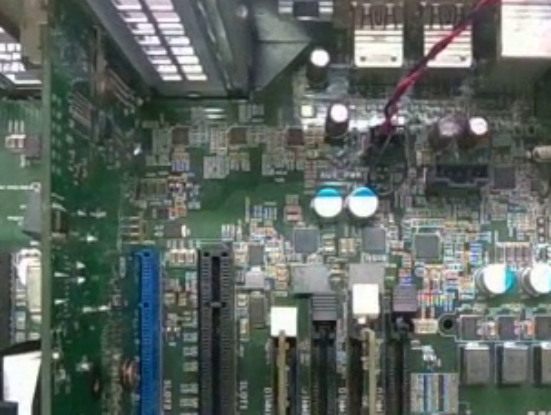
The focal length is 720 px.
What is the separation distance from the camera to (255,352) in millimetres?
195

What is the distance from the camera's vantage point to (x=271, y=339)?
19.6 cm

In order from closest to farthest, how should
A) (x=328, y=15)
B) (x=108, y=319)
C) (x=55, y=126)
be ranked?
(x=55, y=126)
(x=108, y=319)
(x=328, y=15)

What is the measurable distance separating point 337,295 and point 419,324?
0.024 m

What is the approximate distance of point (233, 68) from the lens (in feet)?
0.612

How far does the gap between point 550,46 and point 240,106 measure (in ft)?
0.271

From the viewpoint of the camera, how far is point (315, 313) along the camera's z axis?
0.581ft

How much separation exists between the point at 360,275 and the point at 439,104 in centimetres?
5.2

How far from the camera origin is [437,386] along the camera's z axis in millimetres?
192

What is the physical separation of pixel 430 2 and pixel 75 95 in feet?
0.307

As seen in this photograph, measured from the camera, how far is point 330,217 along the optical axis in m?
0.193

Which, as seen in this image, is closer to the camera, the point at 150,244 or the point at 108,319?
the point at 108,319

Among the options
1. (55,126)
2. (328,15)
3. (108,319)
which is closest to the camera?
(55,126)

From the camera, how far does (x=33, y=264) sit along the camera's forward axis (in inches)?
7.94

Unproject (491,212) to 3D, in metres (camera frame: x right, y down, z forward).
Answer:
(0.060, 0.001, 0.198)

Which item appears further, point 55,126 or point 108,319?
point 108,319

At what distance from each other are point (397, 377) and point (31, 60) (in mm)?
119

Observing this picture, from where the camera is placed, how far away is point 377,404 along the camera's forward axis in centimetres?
19.0

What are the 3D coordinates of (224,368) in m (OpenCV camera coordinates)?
(-0.014, 0.044, 0.193)

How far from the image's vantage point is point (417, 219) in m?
0.199

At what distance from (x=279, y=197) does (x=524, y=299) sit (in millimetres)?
74

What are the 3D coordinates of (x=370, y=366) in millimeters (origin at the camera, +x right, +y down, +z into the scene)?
(25, 43, 189)
